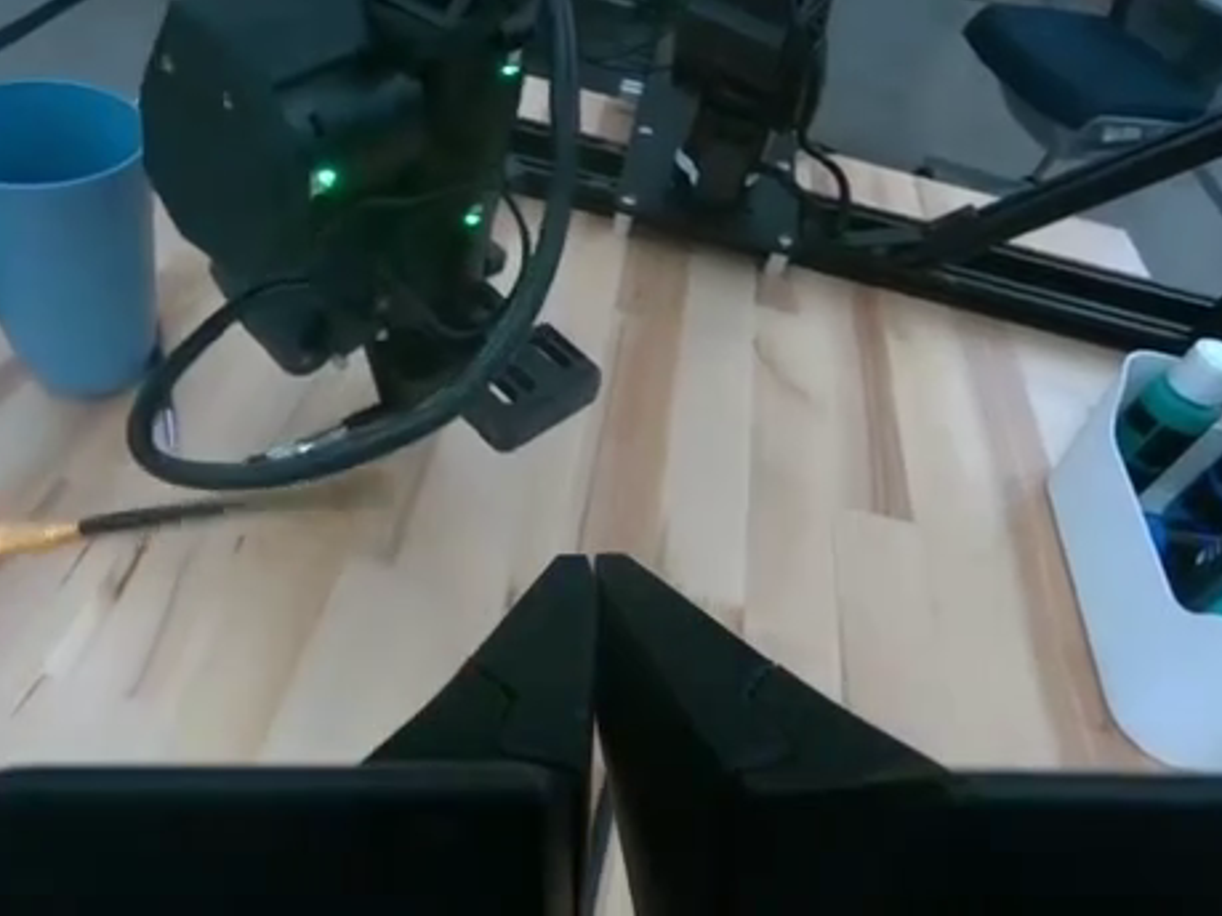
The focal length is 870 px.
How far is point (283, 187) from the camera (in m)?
0.230
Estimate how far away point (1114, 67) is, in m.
1.912
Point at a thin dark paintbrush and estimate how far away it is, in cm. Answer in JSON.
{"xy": [177, 517], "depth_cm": 37.0}
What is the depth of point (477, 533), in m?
0.391
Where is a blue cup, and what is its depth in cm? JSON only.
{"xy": [43, 225], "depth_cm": 32.4}
